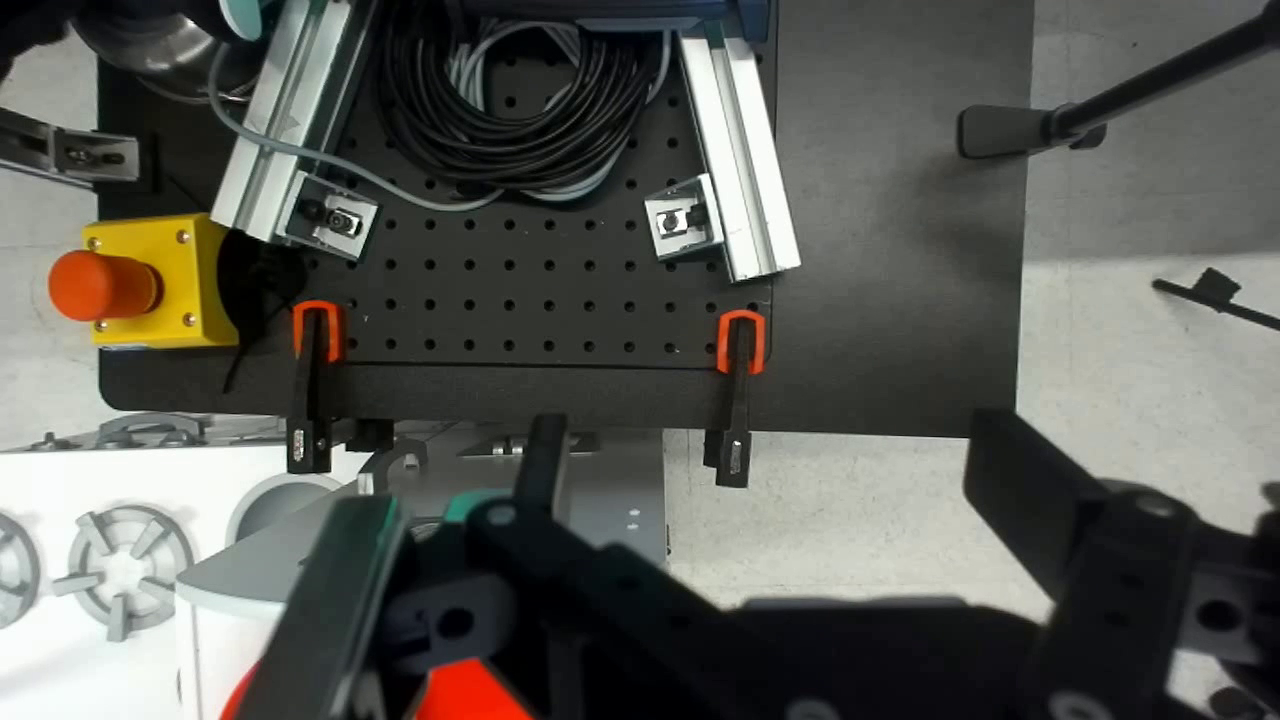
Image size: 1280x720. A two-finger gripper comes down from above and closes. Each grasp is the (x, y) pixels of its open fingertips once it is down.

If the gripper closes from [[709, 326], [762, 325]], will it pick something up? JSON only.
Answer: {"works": false, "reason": "off_balance"}

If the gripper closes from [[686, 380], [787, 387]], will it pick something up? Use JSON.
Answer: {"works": true}

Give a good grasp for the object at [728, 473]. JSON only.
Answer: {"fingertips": [[708, 392], [760, 394]]}

